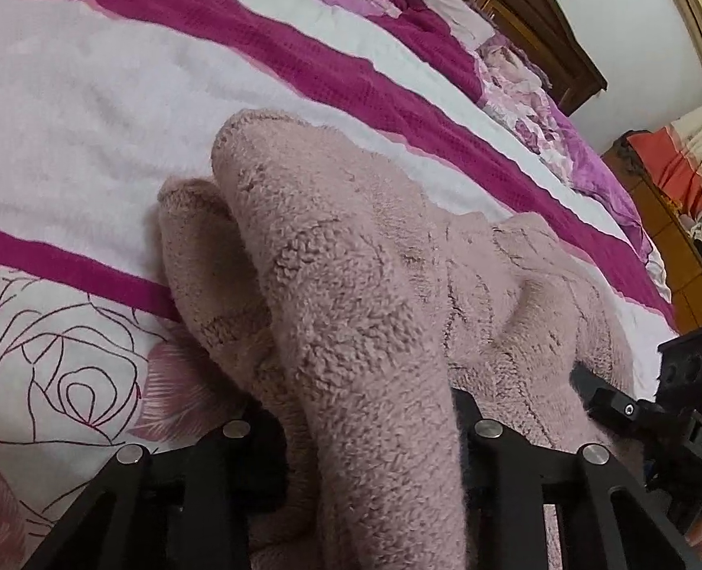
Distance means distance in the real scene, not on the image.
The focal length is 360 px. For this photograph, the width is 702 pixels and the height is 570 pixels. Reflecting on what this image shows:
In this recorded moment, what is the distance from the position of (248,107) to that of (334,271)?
0.511 feet

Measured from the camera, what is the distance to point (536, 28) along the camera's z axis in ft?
4.308

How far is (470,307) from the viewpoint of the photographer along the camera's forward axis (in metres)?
0.130

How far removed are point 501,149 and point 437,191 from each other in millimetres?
310

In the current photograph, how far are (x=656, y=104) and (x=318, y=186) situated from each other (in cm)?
272.2

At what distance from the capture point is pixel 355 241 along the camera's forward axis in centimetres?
7.6

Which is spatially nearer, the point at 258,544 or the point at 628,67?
the point at 258,544

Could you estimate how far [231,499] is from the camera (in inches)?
2.32

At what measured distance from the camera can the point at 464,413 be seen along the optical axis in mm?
82

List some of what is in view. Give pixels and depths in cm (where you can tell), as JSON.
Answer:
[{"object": "striped bedspread", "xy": [68, 95]}, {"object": "pink sweater", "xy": [364, 285], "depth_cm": 7.4}]

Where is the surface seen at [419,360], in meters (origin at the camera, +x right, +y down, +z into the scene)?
(0.014, 0.015, 0.071)

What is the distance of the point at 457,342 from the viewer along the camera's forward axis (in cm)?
11.9

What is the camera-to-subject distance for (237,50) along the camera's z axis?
8.19 inches

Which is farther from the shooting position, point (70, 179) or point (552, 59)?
point (552, 59)

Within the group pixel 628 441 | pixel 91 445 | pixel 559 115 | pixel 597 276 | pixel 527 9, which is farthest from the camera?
pixel 527 9

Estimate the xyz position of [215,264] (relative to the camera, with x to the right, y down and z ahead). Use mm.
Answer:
(-41, -6, 104)

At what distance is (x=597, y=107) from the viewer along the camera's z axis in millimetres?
1651

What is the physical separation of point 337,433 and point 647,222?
226.5 cm
